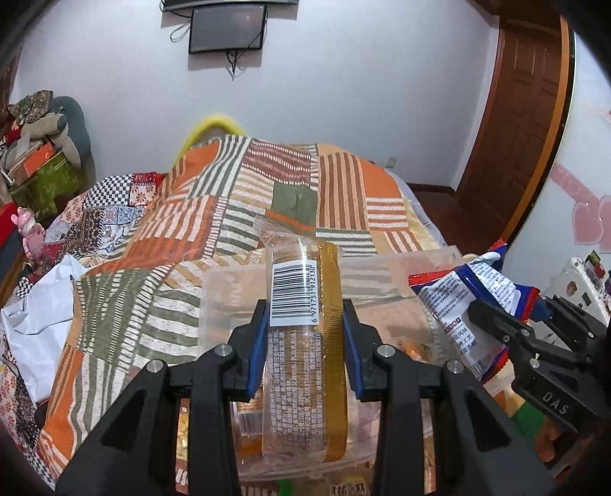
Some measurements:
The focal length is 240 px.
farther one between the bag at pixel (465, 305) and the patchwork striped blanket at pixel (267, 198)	The patchwork striped blanket.
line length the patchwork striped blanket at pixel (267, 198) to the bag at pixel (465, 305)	0.410 meters.
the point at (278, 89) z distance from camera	1.113 meters.
